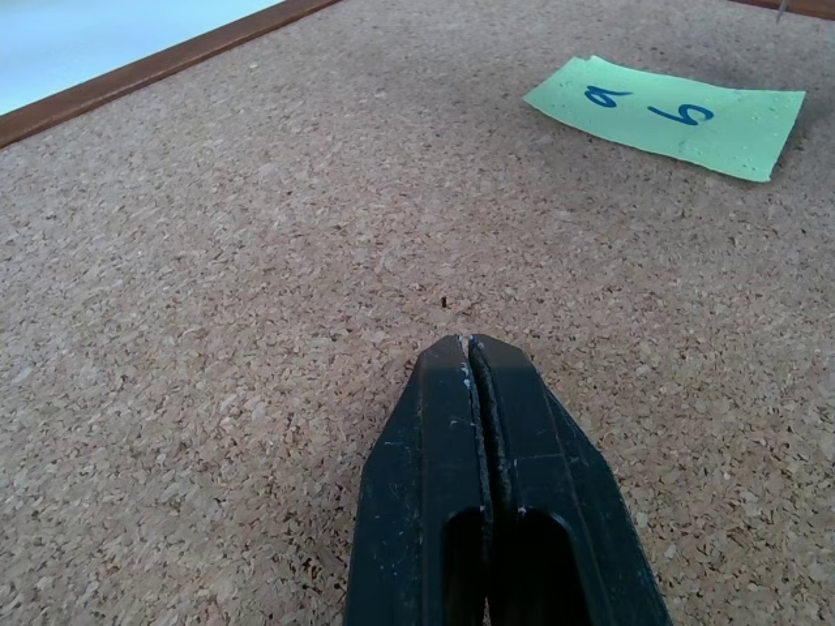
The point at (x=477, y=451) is 1.2 inches above the work surface.
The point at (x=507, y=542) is 1.1 inches above the work surface.
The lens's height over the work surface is 3.7 inches.
